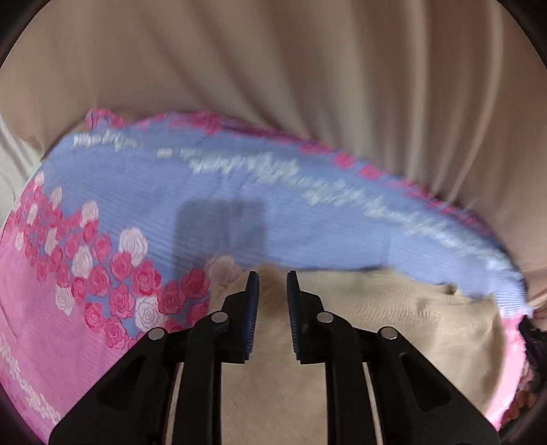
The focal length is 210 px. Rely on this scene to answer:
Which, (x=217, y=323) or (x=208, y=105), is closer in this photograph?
(x=217, y=323)

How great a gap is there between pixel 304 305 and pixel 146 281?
15.9cm

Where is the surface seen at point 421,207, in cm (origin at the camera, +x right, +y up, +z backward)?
(24.5, 2.4, -28.2)

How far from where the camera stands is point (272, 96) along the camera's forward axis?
0.217 m

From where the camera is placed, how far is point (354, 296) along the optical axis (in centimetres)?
17.6

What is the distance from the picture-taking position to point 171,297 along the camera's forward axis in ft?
0.546

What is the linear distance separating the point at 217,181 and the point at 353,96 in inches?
7.15

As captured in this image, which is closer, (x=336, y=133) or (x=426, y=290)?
(x=426, y=290)

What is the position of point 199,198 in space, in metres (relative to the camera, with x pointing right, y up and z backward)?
(-0.081, 0.026, -0.221)

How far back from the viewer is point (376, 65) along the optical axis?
0.445ft

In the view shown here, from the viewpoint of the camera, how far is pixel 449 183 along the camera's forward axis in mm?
232

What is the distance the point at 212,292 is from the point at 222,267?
0.086ft

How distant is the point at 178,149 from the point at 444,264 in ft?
1.385

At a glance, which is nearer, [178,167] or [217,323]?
[217,323]

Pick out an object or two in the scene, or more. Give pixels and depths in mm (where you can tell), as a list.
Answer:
- rose-print bedspread (102, 205): 193 mm
- cream knit garment (393, 308)

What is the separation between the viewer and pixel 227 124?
284mm

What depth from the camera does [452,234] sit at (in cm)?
26.9

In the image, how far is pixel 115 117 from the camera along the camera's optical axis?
0.256m
